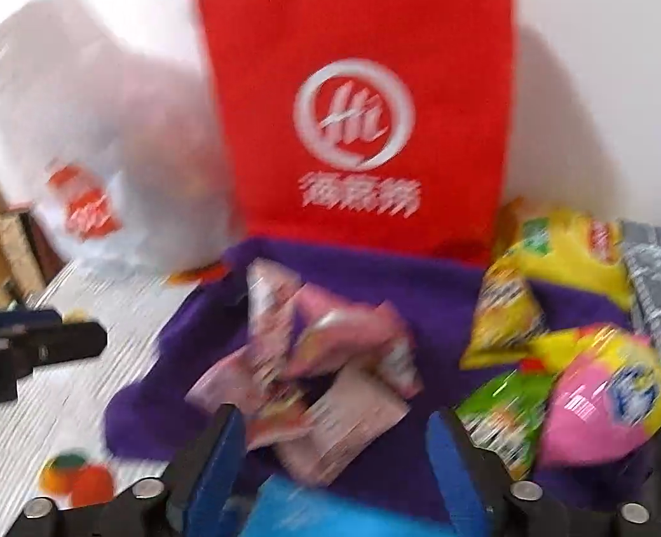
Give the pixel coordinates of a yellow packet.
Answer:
[504,311]

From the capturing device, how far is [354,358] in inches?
9.54

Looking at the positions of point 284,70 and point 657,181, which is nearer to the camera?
point 284,70

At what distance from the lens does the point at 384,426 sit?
22.7 cm

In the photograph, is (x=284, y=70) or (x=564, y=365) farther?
(x=284, y=70)

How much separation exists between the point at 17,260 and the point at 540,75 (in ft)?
3.14

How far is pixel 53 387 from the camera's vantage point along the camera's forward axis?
28.7cm

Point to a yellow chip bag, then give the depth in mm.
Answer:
[576,250], 303 mm

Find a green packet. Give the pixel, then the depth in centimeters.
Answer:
[501,421], 19.7 centimeters

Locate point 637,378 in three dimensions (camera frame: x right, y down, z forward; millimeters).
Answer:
(161, 52, 153)

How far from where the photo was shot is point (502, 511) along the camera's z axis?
0.06m

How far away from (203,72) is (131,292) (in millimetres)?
260

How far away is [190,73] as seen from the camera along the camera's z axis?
0.40 m

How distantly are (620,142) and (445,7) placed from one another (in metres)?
0.25

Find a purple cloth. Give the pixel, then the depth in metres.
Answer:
(174, 388), 0.253 metres

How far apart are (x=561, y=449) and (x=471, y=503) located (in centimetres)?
13.4

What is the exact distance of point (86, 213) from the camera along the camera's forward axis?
34.4cm

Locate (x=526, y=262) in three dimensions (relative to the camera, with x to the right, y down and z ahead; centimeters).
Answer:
(16.6, -0.8, 30.4)

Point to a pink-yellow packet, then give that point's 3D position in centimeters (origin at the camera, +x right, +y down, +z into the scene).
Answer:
(607, 396), at (14.2, 6.1, 15.4)

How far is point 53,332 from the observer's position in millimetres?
127

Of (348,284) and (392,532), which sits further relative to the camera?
(348,284)

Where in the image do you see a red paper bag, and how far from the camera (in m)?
(365, 104), 0.262 m

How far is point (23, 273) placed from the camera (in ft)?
2.18
